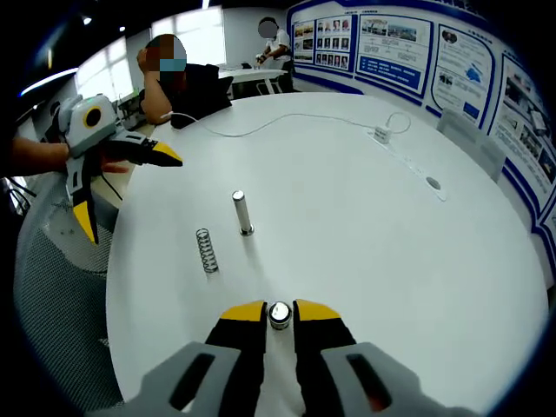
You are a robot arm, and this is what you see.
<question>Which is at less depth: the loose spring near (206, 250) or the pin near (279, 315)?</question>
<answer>pin</answer>
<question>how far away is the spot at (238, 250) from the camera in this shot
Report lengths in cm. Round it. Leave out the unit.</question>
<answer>19</answer>
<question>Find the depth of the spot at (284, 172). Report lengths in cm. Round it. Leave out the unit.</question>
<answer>28</answer>
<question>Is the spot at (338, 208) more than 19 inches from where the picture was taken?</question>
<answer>no</answer>
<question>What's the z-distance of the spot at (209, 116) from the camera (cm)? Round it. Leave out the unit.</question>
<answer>50</answer>
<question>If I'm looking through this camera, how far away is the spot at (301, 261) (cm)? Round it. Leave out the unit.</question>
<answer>19</answer>
